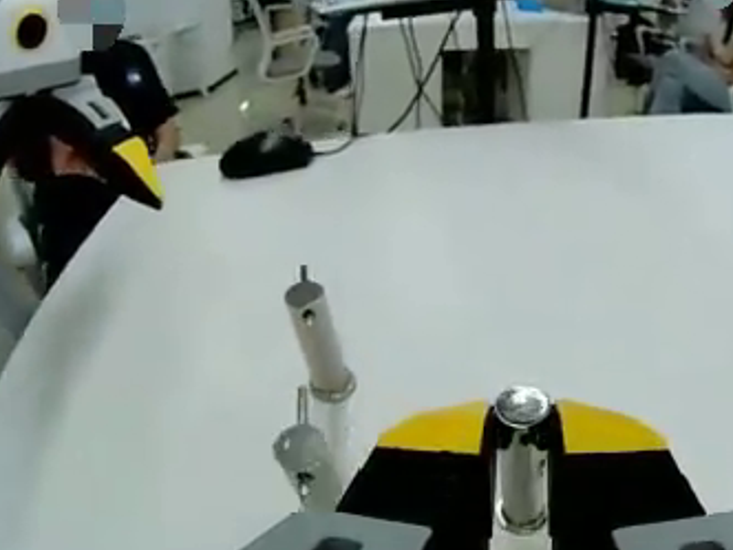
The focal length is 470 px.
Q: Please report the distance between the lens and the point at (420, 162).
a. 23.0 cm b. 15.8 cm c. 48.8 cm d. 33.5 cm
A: c
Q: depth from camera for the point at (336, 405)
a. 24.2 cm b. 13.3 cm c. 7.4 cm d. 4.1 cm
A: a
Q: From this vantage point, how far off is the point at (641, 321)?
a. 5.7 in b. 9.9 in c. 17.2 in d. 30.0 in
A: b
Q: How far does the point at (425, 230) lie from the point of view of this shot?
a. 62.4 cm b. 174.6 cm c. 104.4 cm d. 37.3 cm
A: d
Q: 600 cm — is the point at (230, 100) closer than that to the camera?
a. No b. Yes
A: b
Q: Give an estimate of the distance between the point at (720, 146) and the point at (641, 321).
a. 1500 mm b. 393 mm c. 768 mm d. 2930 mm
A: b
